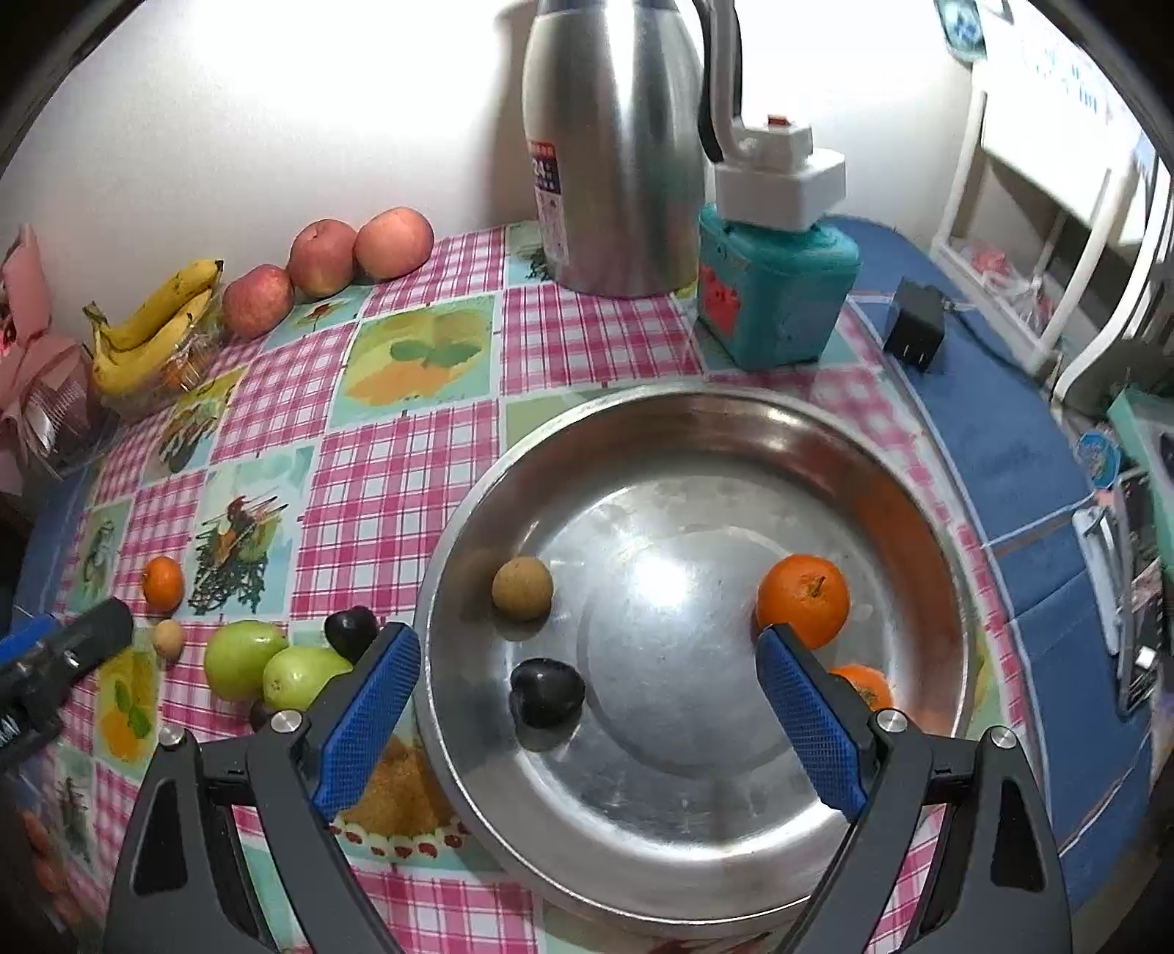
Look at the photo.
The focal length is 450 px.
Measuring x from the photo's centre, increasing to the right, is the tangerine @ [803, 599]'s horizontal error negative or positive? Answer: Positive.
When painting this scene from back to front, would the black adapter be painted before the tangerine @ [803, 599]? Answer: Yes.
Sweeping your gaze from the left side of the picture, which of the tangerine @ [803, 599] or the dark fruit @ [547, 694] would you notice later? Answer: The tangerine.
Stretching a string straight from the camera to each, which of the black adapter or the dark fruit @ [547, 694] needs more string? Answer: The black adapter.
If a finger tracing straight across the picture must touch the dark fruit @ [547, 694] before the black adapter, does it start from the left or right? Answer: Left.
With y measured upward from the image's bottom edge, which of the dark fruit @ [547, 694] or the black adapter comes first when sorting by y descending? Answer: The black adapter.
